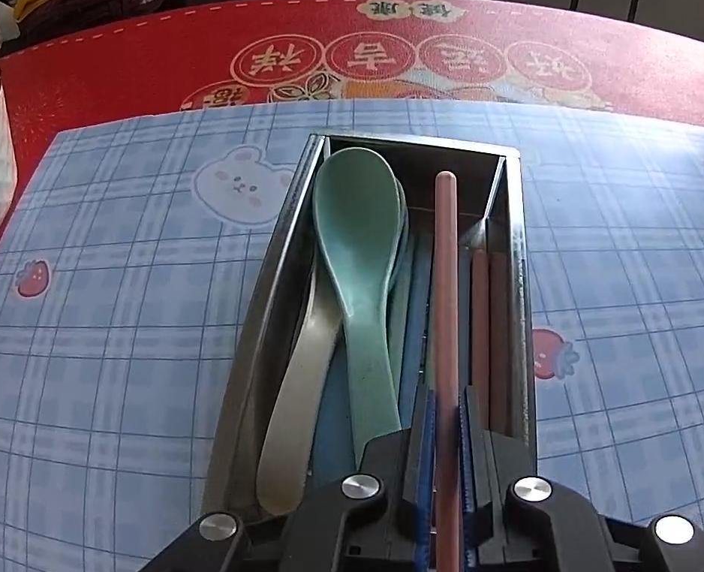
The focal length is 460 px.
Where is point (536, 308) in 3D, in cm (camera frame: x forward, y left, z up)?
(19.5, -8.2, -1.1)

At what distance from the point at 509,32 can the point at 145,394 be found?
393mm

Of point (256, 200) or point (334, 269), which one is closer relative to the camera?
point (334, 269)

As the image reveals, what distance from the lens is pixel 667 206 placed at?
230mm

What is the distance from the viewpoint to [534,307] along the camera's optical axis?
0.196 m

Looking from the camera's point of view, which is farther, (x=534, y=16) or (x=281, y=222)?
(x=534, y=16)

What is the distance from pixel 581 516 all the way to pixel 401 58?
0.333 metres

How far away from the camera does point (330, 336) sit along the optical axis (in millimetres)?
167

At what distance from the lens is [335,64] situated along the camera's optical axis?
31.7 cm

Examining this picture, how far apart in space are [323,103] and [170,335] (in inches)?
6.95

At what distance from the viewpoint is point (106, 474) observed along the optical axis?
0.161 meters

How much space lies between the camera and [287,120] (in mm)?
276

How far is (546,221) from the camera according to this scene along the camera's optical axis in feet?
0.735

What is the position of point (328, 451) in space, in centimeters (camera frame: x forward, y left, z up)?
(15.0, 0.9, -5.5)

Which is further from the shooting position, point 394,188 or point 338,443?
point 394,188

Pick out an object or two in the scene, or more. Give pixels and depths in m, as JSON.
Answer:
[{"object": "green spoon", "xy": [352, 231], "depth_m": 0.188}, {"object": "pink chopstick", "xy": [446, 261], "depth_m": 0.144}, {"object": "steel tray", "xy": [287, 261], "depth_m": 0.170}]

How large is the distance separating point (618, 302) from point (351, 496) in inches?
6.89

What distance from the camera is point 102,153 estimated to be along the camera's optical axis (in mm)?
272
